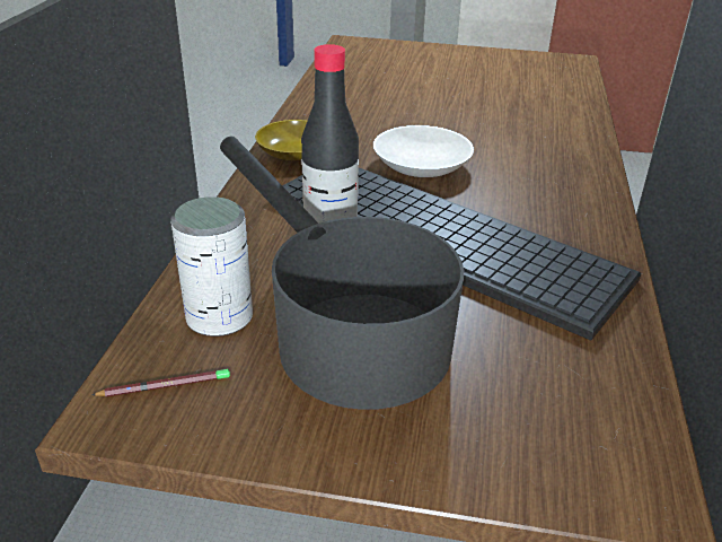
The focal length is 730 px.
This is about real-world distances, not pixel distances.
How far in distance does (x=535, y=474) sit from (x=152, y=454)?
307 mm

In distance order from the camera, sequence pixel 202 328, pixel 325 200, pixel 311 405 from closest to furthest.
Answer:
pixel 311 405, pixel 202 328, pixel 325 200

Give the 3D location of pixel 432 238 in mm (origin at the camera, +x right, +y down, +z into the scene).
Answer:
(68, -31, 697)

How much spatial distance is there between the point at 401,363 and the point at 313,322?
3.22 inches

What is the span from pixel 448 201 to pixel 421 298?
211 mm

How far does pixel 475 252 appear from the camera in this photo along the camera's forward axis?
81.9 cm

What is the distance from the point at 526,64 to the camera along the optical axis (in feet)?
4.51

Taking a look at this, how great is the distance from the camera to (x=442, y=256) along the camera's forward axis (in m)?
0.69

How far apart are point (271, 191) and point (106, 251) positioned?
0.74 meters

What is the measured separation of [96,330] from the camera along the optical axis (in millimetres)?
1372

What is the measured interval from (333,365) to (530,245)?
322 mm

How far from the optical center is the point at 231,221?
2.151 feet

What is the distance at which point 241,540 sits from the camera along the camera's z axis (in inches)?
51.82

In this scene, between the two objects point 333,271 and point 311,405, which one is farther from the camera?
point 333,271

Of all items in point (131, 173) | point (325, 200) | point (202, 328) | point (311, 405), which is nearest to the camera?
point (311, 405)

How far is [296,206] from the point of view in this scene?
723 millimetres

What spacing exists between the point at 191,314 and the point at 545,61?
0.97 m

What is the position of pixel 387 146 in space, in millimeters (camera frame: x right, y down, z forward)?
(38, -176, 1035)

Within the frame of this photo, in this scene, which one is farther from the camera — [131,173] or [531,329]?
[131,173]

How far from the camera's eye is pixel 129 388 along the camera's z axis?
64.5 cm

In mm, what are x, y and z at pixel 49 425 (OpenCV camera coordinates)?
(-528, 261, 1249)

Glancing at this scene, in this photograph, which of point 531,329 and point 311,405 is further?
point 531,329

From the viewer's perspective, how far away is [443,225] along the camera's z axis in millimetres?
864
